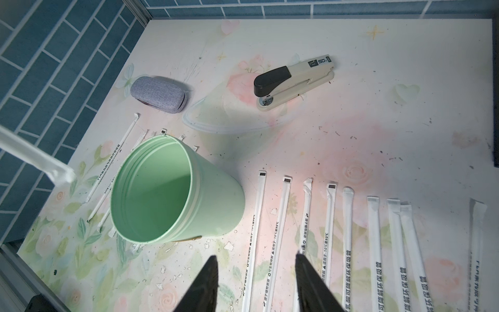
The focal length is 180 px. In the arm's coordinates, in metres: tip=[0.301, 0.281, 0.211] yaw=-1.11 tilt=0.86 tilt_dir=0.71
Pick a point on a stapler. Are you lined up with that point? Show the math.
Stapler: pixel (291, 81)
Where the gripper would land if it went straight down: (287, 243)
Error right in the picture ≈ 0.026 m
Error up in the picture ≈ 0.252 m
Picture right, in the arm's axes = (cos(yaw), sin(yaw)) = (cos(-1.11), sin(-1.11)) = (0.445, -0.896)
Picture up, in the arm's axes = (-sin(yaw), cos(yaw)) = (0.896, 0.445)
Move = error right × picture right + error up × picture up = 0.026 × (0.445, -0.896) + 0.252 × (0.896, 0.445) = (0.237, 0.089) m
Target = tip + move = (0.301, 0.281) + (0.237, 0.089) = (0.538, 0.370) m
Distance to move = √(0.237² + 0.089²) = 0.253 m
Lined up (within 0.02 m)? 0.253 ≥ 0.02, so no
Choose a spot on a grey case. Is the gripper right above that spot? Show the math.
Grey case: pixel (159, 94)
Where the gripper would land if it went straight down: (287, 243)
Error right in the picture ≈ -0.272 m
Error up in the picture ≈ 0.291 m
Picture right, in the arm's axes = (cos(yaw), sin(yaw)) = (cos(-1.11), sin(-1.11)) = (0.445, -0.896)
Picture up, in the arm's axes = (-sin(yaw), cos(yaw)) = (0.896, 0.445)
Move = error right × picture right + error up × picture up = -0.272 × (0.445, -0.896) + 0.291 × (0.896, 0.445) = (0.140, 0.373) m
Target = tip + move = (0.301, 0.281) + (0.140, 0.373) = (0.441, 0.654) m
Distance to move = √(0.140² + 0.373²) = 0.398 m
Lined up (within 0.02 m)? 0.398 ≥ 0.02, so no
